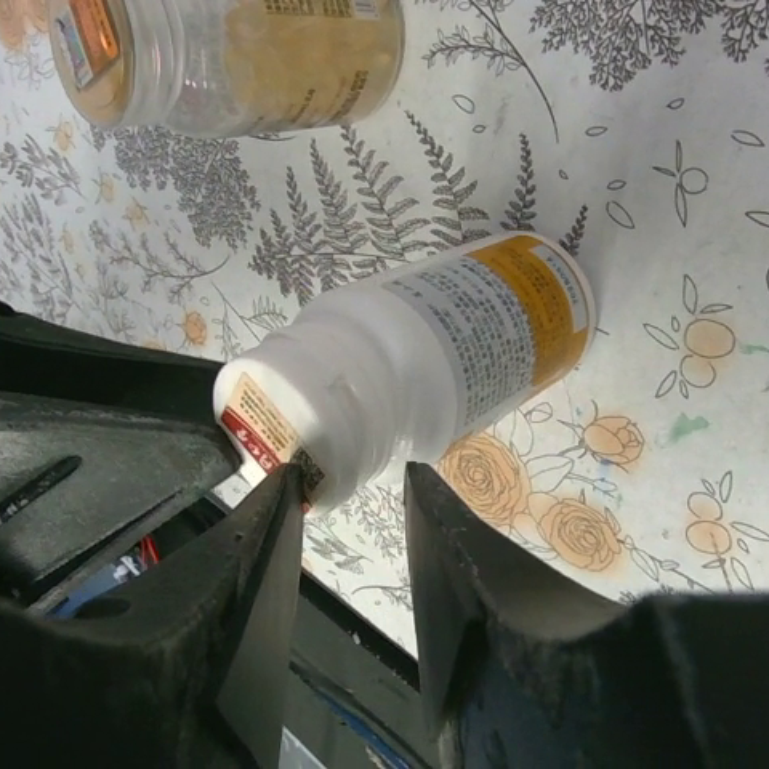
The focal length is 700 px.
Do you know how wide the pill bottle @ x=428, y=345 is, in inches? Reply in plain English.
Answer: A gripper closing on the pill bottle @ x=428, y=345 needs an opening of about 1.7 in.
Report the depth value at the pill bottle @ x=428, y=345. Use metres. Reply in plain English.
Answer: Along the camera's viewing axis, the pill bottle @ x=428, y=345 is 0.158 m out.
